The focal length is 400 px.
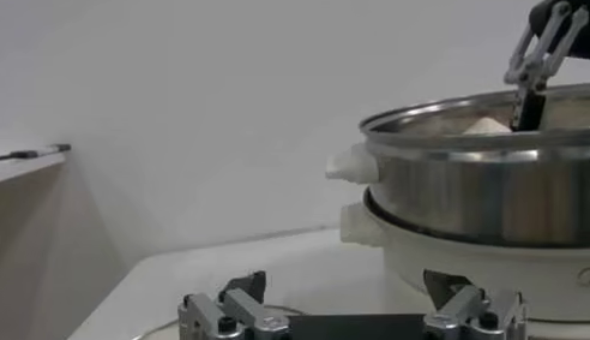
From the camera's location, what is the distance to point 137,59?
2.143 ft

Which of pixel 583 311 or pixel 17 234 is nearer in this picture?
pixel 583 311

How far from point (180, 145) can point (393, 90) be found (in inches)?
14.67

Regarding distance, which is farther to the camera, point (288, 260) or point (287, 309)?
point (288, 260)

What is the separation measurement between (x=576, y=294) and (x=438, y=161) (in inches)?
4.65

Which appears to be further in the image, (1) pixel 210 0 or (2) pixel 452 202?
(1) pixel 210 0

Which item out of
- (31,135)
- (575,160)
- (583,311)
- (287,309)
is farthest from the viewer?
(31,135)

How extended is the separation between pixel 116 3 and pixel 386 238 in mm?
562

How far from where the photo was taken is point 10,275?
744 millimetres

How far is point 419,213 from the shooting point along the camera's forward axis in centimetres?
28.2

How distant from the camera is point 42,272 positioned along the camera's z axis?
742mm

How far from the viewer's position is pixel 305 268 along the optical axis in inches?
22.77

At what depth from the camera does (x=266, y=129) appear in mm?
678

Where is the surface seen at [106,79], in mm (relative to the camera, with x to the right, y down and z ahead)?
(-302, -144, 662)

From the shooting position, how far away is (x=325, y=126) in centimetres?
67.5

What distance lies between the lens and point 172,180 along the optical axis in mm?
700

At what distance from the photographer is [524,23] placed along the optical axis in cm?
62.9

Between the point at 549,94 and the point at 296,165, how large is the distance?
15.66 inches

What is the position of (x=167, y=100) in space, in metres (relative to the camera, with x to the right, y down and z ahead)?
(-0.208, -0.113, 0.668)

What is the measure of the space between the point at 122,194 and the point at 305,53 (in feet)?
1.296

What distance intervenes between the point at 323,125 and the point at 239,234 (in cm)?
24.9

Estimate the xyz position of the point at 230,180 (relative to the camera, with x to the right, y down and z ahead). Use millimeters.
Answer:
(-110, 19, 699)

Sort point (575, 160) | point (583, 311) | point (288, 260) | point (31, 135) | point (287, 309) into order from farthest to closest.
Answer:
point (31, 135)
point (288, 260)
point (287, 309)
point (583, 311)
point (575, 160)
